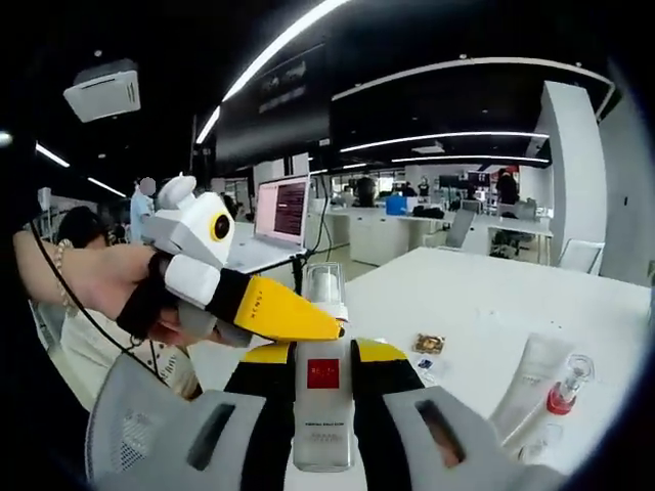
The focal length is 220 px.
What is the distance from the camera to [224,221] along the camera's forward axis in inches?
7.18

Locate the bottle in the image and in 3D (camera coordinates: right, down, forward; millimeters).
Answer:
(324, 409), at (0, 75, 78)

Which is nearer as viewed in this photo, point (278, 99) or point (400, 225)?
point (278, 99)

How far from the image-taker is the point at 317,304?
0.395 ft

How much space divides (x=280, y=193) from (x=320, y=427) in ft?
2.46

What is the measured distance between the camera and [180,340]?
0.14 m

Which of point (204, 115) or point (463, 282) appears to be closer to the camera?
point (463, 282)

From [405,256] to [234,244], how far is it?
2.563 ft

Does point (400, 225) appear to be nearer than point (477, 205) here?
Yes

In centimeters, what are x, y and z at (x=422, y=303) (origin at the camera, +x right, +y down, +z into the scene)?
(27.6, 16.2, 55.4)

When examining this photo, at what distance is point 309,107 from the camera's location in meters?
0.50

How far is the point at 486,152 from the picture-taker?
4236 mm

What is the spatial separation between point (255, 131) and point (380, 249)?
252.8 centimetres

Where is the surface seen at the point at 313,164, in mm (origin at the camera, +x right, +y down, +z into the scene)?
(-289, -2161, 5408)

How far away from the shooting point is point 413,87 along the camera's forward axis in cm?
239.0

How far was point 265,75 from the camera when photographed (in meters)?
0.57

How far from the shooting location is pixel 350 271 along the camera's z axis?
295.4cm

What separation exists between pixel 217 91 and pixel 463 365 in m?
3.44
